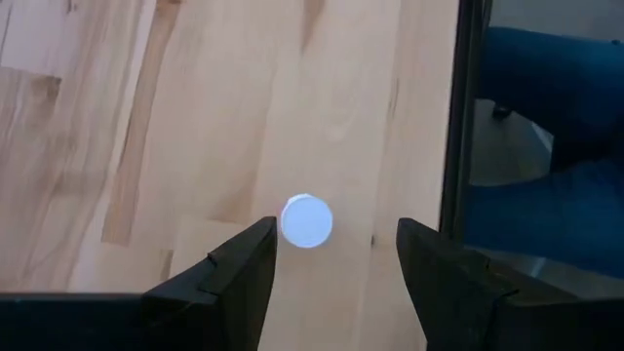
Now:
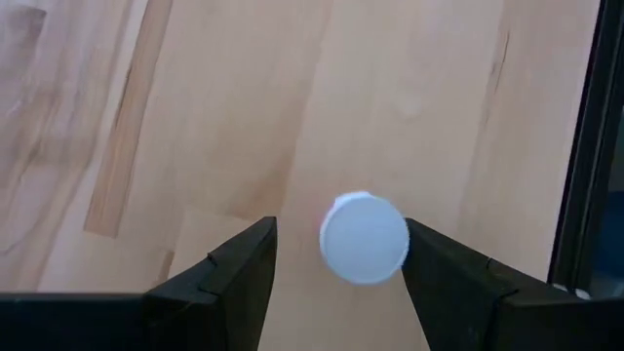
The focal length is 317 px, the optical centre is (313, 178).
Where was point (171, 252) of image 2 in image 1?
[170, 252]
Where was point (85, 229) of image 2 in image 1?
[102, 241]
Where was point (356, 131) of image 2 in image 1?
[300, 153]
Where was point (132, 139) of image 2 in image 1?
[135, 170]
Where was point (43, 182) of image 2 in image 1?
[66, 207]
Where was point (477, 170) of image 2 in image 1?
[385, 174]
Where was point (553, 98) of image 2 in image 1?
[431, 122]
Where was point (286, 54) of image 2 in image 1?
[246, 101]
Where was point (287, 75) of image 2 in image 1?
[248, 116]
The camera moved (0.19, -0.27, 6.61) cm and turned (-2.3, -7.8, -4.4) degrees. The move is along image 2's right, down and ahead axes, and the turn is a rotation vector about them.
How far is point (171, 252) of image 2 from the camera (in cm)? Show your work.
Match in image 1: (170, 252)
Lens distortion: small
With the camera's turn undone = (170, 252) rotated by (2.3, 7.8, 4.4) degrees = (216, 226)
Shift in x = 216 − 171 = 45 px
Pixels from centre = 216 − 313 = -97 px
Depth = (focal length × move right − pixels from centre × move ahead) ÷ shift = (317 × 0.19 − (-97) × 6.61) ÷ 45 = (60.23 − (-641.17)) ÷ 45 = 701.4 ÷ 45 = 15.6 cm
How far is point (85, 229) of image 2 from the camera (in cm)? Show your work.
Match in image 1: (102, 241)
Lens distortion: small
With the camera's turn undone = (102, 241) rotated by (2.3, 7.8, 4.4) degrees = (157, 210)
Shift in x = 157 − 85 = 72 px
Pixels from centre = 157 − 313 = -156 px
Depth = (focal length × move right − pixels from centre × move ahead) ÷ shift = (317 × 0.19 − (-156) × 6.61) ÷ 72 = (60.23 − (-1031.16)) ÷ 72 = 1091.39 ÷ 72 = 15.2 cm
